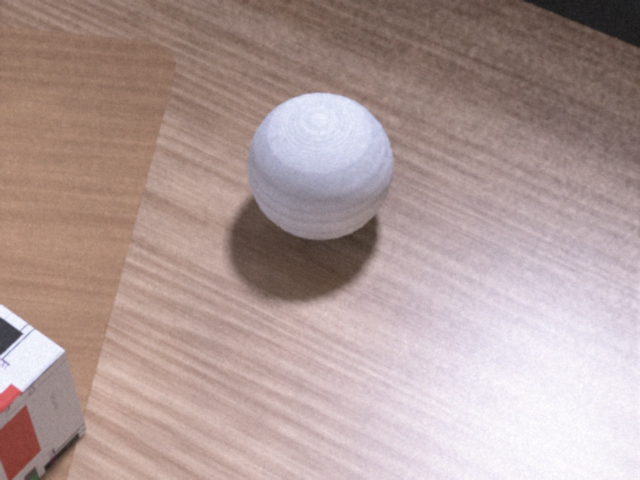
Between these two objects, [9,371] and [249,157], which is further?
[249,157]

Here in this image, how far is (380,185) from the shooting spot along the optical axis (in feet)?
2.086

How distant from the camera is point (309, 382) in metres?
0.627

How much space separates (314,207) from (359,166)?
0.023 meters

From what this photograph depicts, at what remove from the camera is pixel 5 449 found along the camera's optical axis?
573 millimetres

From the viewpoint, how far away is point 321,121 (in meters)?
0.627

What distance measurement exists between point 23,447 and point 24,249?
108mm

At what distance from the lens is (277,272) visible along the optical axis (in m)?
0.656

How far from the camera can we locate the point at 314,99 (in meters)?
0.637

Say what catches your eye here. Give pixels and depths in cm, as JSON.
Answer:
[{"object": "ball", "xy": [320, 166], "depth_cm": 62.2}]

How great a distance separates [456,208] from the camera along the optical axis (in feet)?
2.207

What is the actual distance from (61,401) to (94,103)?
0.166 m

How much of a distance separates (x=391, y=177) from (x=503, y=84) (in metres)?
0.092

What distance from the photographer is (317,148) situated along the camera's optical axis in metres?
0.623

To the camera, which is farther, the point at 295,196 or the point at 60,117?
the point at 60,117

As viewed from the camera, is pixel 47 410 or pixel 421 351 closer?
pixel 47 410

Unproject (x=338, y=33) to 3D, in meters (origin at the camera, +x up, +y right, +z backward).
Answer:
(0.090, 0.008, -0.730)

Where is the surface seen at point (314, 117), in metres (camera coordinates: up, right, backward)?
(0.046, -0.002, -0.628)
